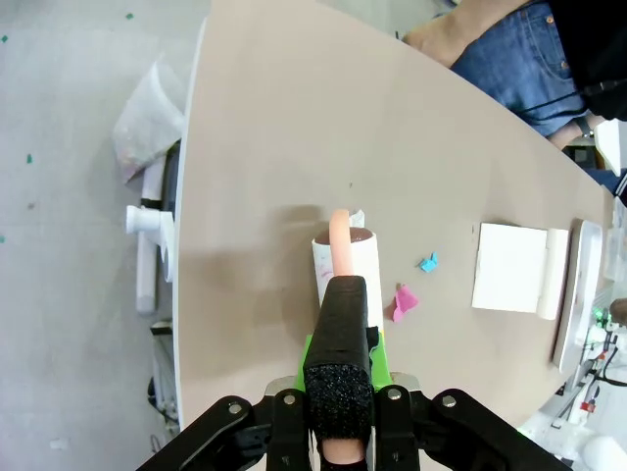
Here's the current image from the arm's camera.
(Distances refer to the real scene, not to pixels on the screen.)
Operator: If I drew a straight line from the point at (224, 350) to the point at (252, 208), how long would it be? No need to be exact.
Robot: Around 10 cm
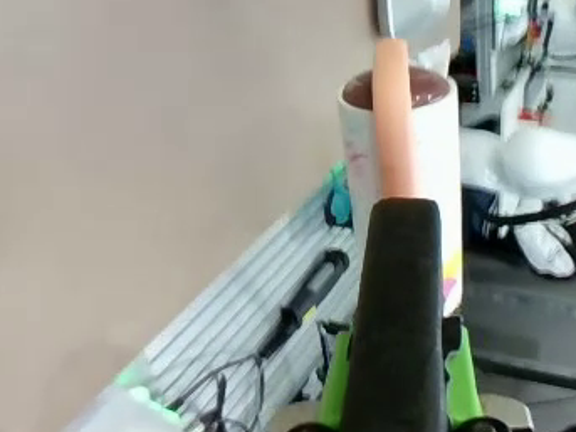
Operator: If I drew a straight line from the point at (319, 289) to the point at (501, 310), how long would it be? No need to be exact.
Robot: Around 295 cm
